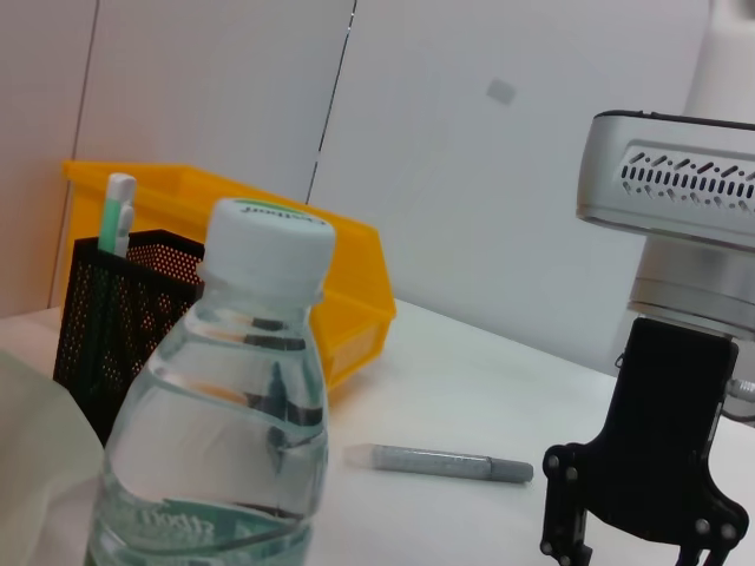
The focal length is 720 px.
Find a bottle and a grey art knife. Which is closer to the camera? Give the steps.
Bottle: at (236, 401), depth ≈ 17.1 cm
Grey art knife: at (442, 464), depth ≈ 45.8 cm
Comparison: 17.1 < 45.8
Answer: bottle
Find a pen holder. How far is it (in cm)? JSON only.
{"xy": [118, 314], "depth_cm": 35.6}
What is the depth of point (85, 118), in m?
0.517
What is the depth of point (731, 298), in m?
0.262
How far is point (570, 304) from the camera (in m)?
0.798
